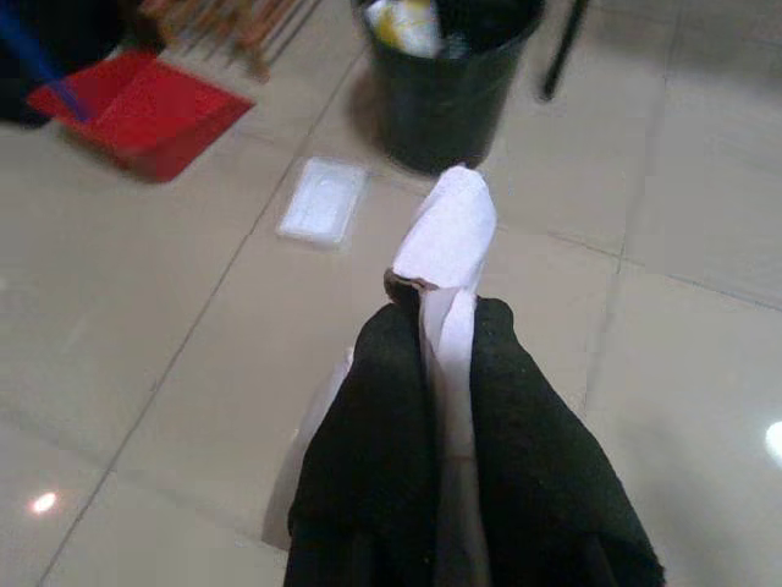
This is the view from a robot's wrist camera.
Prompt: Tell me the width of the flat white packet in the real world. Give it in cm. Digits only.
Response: 11.4

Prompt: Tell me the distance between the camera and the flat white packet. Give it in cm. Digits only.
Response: 84.9

